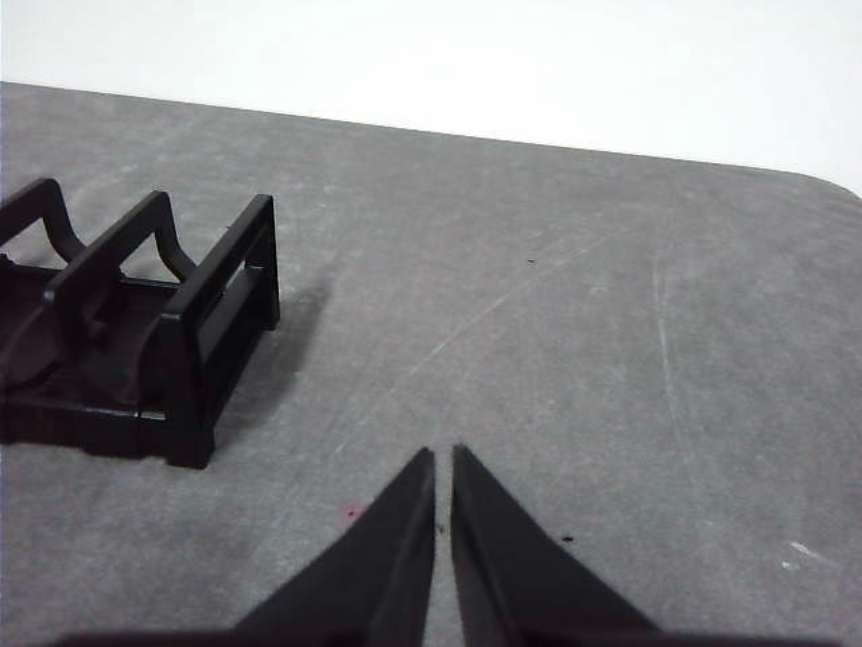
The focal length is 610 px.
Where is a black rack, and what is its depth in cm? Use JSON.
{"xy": [97, 356], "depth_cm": 25.1}
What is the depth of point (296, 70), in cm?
66.5
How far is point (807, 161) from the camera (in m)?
0.690
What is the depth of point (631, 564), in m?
0.245
